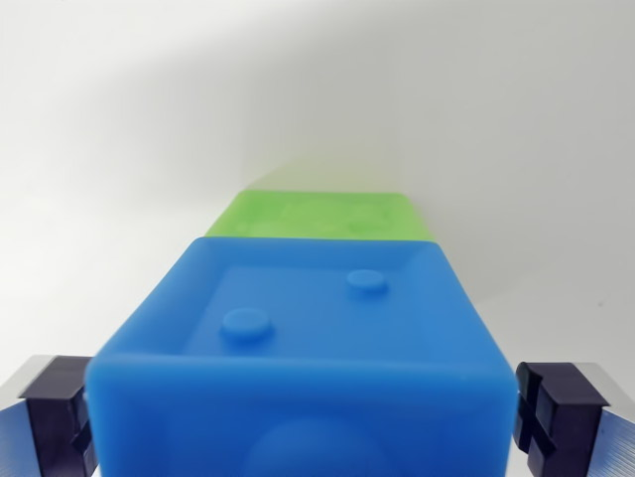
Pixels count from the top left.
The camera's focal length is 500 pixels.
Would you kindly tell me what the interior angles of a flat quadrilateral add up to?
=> They add up to 360 degrees.
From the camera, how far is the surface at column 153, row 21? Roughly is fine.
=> About 6 inches.
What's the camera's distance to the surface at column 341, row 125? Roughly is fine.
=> About 6 inches.
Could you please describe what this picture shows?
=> A blue, box-shaped object with a recessed top sits between dark gripper fingers, with a bright green object just behind it on a plain, pale surface.
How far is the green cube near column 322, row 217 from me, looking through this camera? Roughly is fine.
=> About 5 inches.
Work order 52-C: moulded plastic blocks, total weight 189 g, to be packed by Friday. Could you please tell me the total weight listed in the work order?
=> The total weight listed is 189 g.
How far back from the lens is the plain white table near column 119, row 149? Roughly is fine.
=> About 6 inches.
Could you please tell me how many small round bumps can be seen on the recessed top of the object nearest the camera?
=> Two bumps.
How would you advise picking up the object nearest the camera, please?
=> Grip it evenly by opposite sides.
